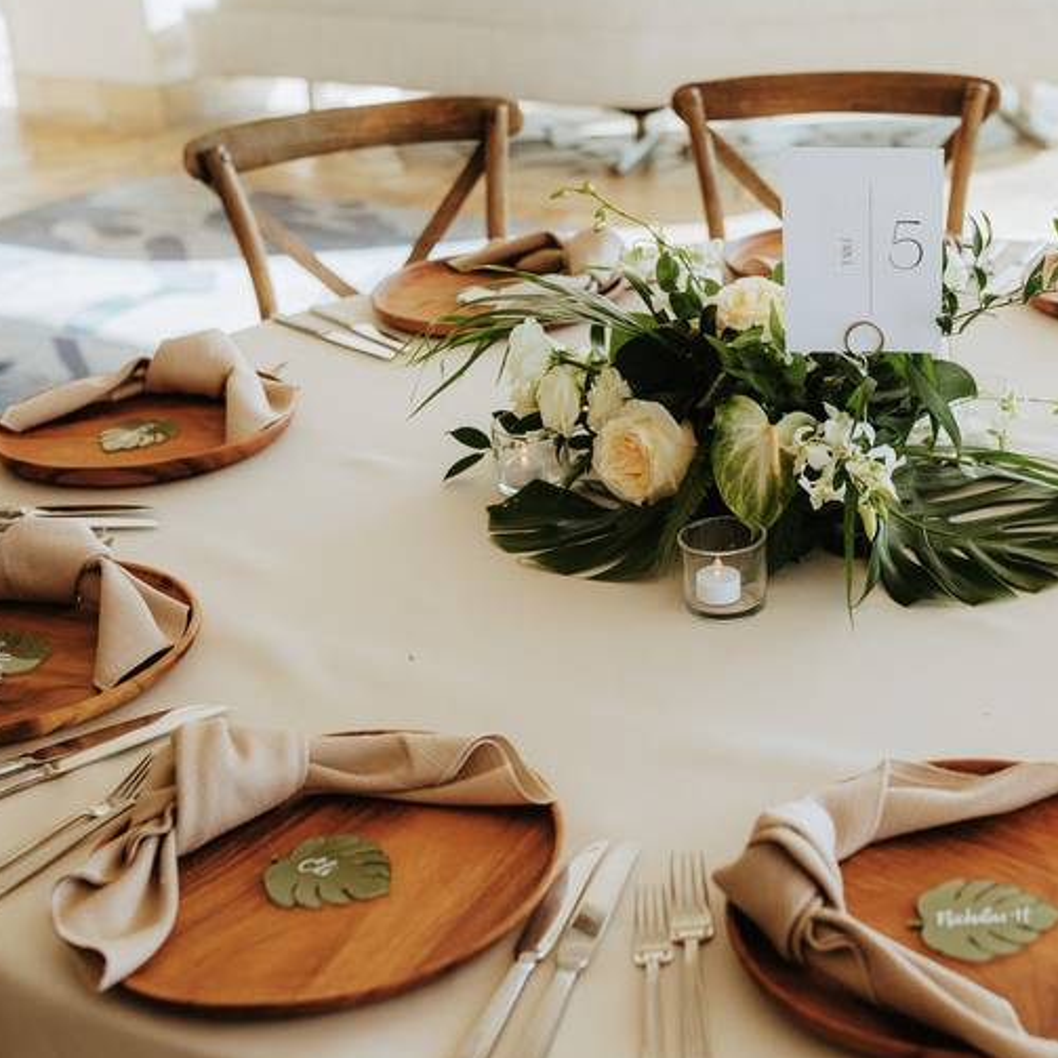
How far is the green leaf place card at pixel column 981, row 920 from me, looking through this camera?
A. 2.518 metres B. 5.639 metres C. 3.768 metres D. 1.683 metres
D. 1.683 metres
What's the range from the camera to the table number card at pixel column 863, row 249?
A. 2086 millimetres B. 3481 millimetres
A. 2086 millimetres
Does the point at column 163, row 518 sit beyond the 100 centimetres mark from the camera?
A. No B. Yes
B. Yes
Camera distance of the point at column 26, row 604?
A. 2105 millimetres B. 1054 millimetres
A. 2105 millimetres
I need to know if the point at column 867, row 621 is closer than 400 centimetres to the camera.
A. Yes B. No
A. Yes
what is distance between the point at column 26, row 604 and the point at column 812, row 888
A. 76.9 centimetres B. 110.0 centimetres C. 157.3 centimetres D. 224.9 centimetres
A. 76.9 centimetres
